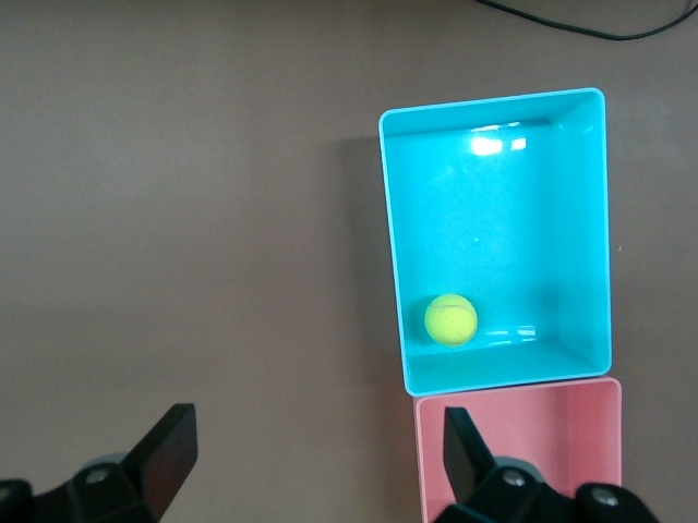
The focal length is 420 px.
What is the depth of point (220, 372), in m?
0.579
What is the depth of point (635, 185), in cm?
55.1
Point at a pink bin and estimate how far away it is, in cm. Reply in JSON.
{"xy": [524, 435], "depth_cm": 58.8}
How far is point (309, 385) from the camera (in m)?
0.583
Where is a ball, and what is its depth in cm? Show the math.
Location: (452, 319)
Edges: (424, 320), (477, 320)
Apparent span = 477 - 424 = 53 px
Real span ≈ 6.3 cm
Distance from the camera = focal length * real span / apparent span = 420 * 6.3 / 53 = 49.9 cm
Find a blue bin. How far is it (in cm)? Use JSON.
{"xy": [495, 376], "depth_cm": 49.4}
